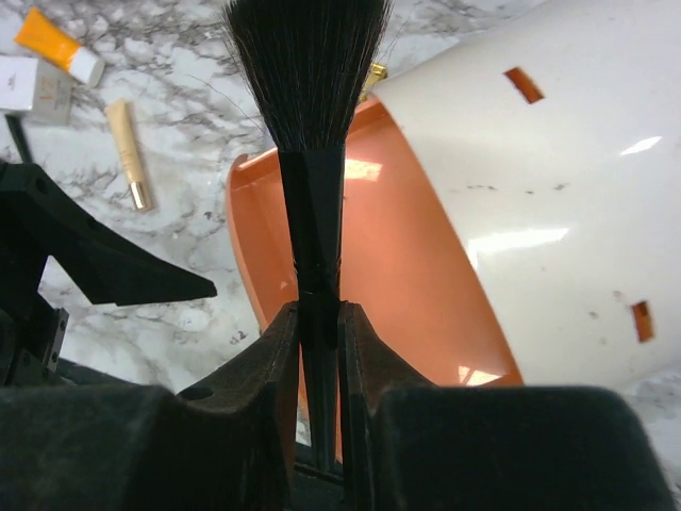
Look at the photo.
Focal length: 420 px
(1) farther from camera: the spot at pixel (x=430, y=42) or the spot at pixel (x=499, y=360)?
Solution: the spot at pixel (x=430, y=42)
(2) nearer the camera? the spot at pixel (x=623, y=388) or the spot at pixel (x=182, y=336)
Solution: the spot at pixel (x=623, y=388)
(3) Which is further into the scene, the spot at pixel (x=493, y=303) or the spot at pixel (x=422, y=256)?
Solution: the spot at pixel (x=422, y=256)
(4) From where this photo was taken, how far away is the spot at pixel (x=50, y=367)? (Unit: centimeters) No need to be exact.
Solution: approx. 22 cm
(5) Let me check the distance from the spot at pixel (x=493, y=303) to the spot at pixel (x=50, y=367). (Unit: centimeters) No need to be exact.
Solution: approx. 23 cm
